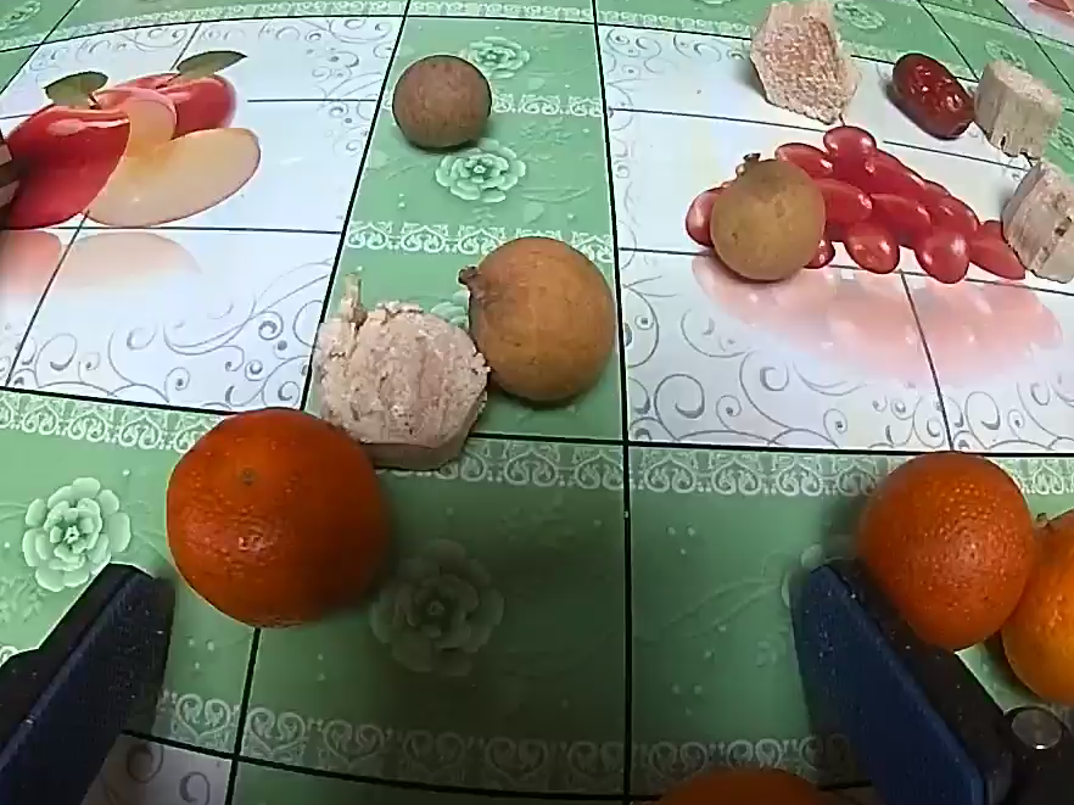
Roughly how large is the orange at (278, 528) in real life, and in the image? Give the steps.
True span ≈ 3.0 cm
Edges: (249, 412), (302, 621)
Span in the image = √((302 − 249)² + (621 − 412)²) = 216 px
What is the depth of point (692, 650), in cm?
10.7
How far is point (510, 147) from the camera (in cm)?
17.5
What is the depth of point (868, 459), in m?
0.12
